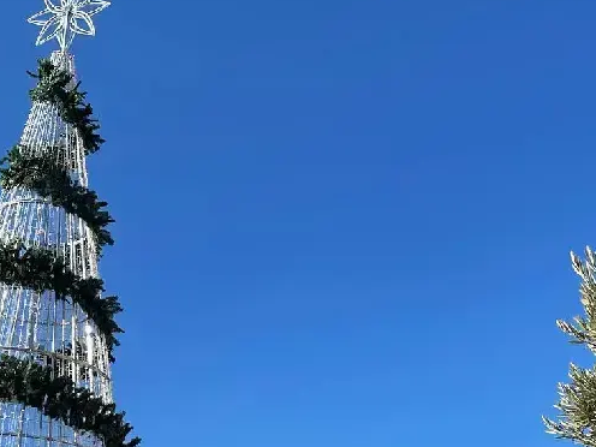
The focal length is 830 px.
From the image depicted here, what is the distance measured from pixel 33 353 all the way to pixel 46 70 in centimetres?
868

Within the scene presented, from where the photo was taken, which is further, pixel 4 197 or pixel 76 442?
pixel 4 197

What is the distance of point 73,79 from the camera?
943 inches

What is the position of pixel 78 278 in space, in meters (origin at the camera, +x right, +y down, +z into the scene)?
(-5.29, 1.33, 20.29)

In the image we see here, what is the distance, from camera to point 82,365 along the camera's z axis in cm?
1949

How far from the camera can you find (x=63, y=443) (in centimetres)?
1791

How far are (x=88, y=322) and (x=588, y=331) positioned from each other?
1180 cm

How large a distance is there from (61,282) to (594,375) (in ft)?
40.5

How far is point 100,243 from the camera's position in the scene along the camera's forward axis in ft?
73.8

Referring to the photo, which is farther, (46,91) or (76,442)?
(46,91)

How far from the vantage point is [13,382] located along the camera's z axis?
697 inches

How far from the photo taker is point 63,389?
59.3 feet

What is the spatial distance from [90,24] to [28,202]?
706 centimetres

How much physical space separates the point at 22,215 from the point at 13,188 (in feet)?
2.76

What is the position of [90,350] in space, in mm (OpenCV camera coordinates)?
(-4961, 3046, 20088)

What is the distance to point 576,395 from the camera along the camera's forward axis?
60.0 feet

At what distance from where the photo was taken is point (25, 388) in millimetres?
17710

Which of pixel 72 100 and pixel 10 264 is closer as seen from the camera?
pixel 10 264

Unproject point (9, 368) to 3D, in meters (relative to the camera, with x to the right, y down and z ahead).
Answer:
(-6.11, 3.07, 17.83)

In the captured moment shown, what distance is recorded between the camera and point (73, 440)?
18.2 metres

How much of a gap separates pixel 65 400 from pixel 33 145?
7351 mm
